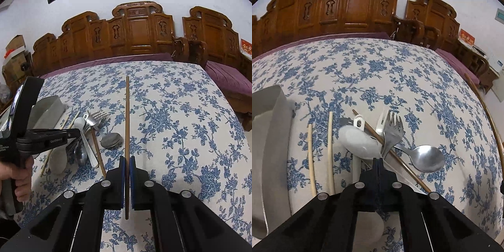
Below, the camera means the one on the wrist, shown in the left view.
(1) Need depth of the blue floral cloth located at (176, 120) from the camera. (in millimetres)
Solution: 262mm
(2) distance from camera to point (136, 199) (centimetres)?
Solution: 6.6cm
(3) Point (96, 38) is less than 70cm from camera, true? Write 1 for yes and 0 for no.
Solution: 0
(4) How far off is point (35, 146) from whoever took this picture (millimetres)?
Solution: 113mm
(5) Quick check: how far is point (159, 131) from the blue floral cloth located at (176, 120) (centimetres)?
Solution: 5.4cm
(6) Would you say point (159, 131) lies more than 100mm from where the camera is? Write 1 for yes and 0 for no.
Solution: 1
